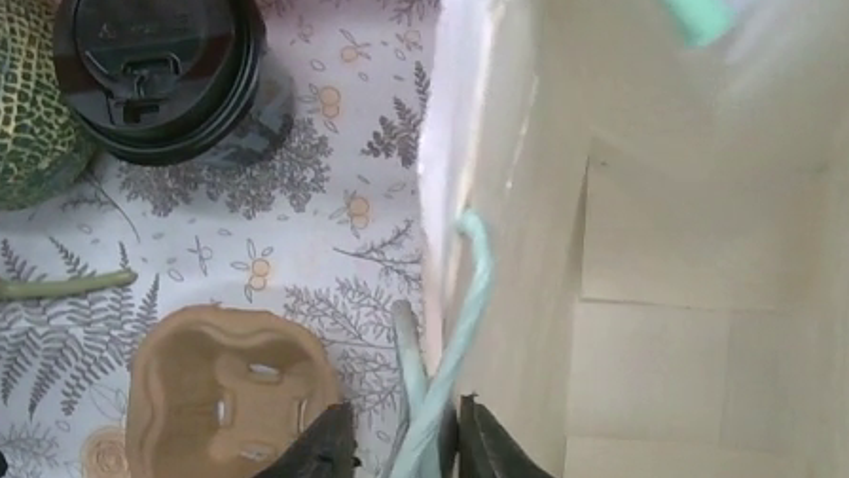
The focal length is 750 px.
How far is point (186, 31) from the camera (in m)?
0.29
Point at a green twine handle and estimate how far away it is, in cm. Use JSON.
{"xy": [417, 459], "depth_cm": 12.7}
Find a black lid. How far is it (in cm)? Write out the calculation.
Location: (160, 25)
Edge pixels: (65, 98), (253, 3)
Apparent span = sqrt((253 - 65)^2 + (98 - 3)^2) = 211 px
Real span ≈ 8.4 cm
Depth = focal length * real span / apparent span = 750 * 8.4 / 211 = 29.9 cm
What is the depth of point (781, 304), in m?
0.33
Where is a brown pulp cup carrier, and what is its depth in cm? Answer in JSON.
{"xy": [232, 384], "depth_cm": 39.1}
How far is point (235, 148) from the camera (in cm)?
33.9
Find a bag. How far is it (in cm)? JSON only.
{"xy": [749, 332], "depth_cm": 33.7}
